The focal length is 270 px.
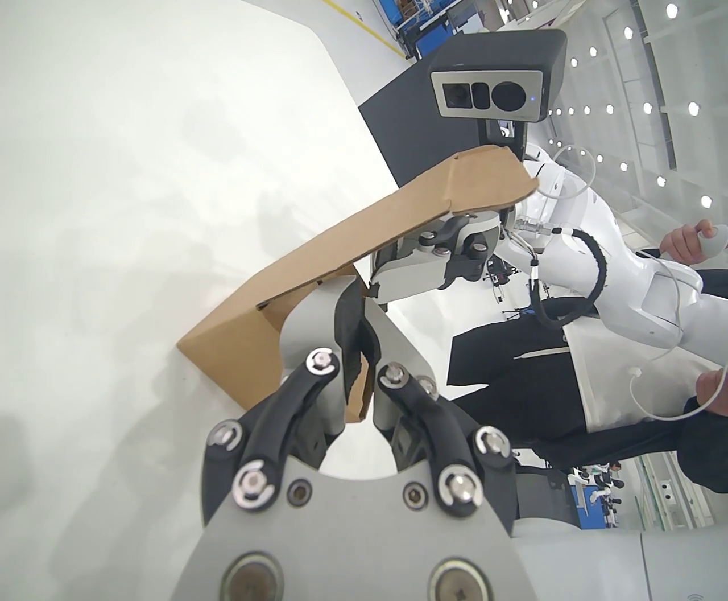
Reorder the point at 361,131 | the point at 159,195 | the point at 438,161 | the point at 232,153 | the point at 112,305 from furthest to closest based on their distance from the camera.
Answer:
the point at 438,161 > the point at 361,131 > the point at 232,153 > the point at 159,195 > the point at 112,305

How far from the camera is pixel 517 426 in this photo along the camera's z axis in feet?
2.291

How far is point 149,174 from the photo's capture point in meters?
0.167

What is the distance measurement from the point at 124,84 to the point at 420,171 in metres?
0.964

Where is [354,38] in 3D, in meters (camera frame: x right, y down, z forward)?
(-0.012, -2.875, 2.790)

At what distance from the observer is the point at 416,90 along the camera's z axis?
86.2 cm

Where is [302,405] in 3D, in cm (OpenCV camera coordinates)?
(-1.5, 2.9, 7.6)

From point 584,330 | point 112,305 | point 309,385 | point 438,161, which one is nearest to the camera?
point 309,385

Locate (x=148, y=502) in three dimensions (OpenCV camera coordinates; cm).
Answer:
(-10.0, 9.6, 12.2)

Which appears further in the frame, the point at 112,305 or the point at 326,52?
the point at 326,52

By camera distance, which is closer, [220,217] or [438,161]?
[220,217]

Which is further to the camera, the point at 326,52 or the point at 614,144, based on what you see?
the point at 614,144

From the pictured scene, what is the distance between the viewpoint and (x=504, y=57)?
4.97 inches

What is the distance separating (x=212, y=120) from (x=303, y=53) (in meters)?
0.265

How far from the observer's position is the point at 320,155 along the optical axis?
1.100ft

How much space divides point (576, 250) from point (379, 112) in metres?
0.916

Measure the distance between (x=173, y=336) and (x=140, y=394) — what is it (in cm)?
3.4

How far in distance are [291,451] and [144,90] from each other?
252 millimetres

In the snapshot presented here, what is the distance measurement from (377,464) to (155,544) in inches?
7.48

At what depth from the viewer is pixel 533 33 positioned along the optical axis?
0.126 metres

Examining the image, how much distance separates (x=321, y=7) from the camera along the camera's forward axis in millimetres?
2310

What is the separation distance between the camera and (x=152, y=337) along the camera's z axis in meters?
0.145

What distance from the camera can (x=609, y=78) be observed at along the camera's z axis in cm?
411.9
